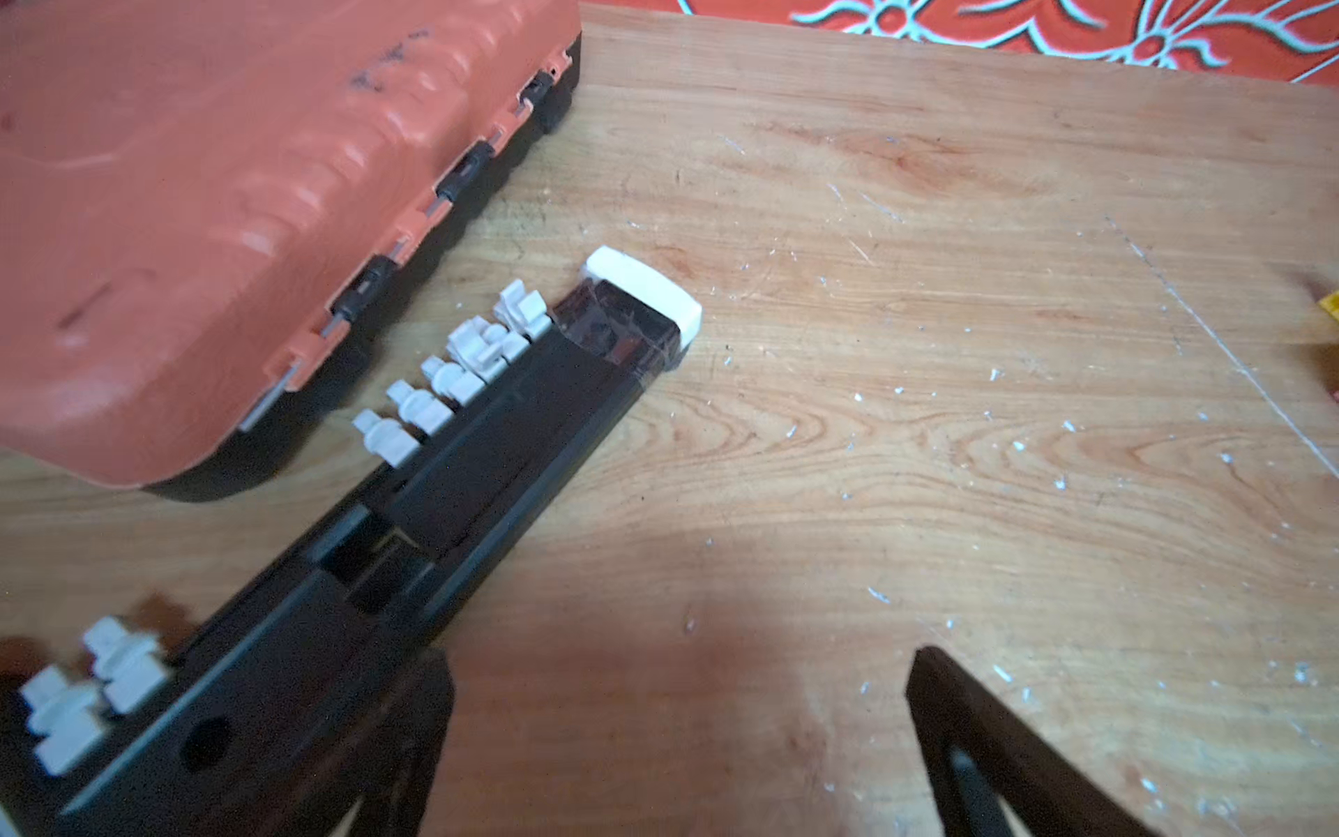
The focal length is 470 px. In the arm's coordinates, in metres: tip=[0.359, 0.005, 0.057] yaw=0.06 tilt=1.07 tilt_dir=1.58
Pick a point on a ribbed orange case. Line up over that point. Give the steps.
Ribbed orange case: at (218, 218)
Spot straight below the gripper: (665, 689)
Offset right in the picture ≈ -0.121 m
Offset up in the picture ≈ 0.094 m
Picture right, in the arm's axes = (cos(yaw), sin(yaw)) = (cos(0.06), sin(0.06)) = (0.998, 0.060)
Picture up, in the arm's axes = (-sin(yaw), cos(yaw)) = (-0.060, 0.998)
Move = offset right × picture right + offset up × picture up = -0.121 × (0.998, 0.060) + 0.094 × (-0.060, 0.998) = (-0.126, 0.087) m
Goal = tip + move = (0.359, 0.005) + (-0.126, 0.087) = (0.233, 0.092) m
Distance to move = √((-0.126)² + 0.087²) = 0.153 m
Lined up before moving (within 0.02 m)? 0.153 ≥ 0.02, so no
